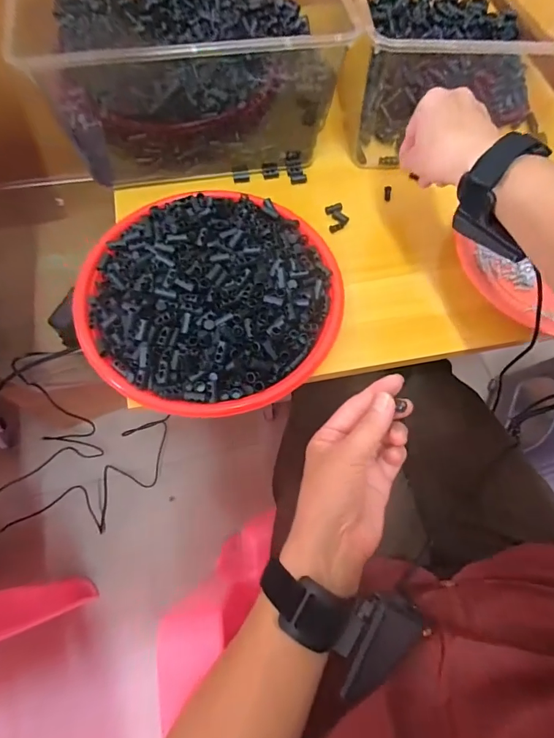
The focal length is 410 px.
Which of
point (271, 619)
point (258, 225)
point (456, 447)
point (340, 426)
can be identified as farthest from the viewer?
point (456, 447)

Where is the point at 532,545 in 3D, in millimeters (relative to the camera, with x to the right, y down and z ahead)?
(239, 165, 389)

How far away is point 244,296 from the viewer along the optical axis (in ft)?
1.221

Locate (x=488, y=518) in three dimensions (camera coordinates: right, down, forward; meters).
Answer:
(0.210, 0.149, 0.412)

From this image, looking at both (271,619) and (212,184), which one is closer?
(271,619)

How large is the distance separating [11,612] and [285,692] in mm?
593

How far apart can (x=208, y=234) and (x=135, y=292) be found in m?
0.087

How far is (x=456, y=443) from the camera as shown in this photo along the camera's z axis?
0.466m

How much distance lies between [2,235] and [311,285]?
587 mm

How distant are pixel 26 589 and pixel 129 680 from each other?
0.251 meters

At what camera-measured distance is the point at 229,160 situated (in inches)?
17.86

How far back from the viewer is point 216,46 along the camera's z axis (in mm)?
334

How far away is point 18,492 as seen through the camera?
2.503 feet

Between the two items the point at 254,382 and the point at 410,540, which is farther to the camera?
the point at 410,540

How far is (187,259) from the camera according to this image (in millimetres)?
375

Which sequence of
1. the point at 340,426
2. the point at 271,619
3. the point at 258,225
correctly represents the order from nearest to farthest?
the point at 271,619 → the point at 340,426 → the point at 258,225

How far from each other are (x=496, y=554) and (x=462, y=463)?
0.097 metres

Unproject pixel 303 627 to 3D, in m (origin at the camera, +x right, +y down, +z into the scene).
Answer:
(0.016, 0.158, 0.254)

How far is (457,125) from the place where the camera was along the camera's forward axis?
0.329 meters

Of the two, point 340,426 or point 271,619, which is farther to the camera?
point 340,426

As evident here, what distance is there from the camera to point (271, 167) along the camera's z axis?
18.86 inches

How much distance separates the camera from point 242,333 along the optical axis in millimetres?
354

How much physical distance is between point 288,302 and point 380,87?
1.054 ft
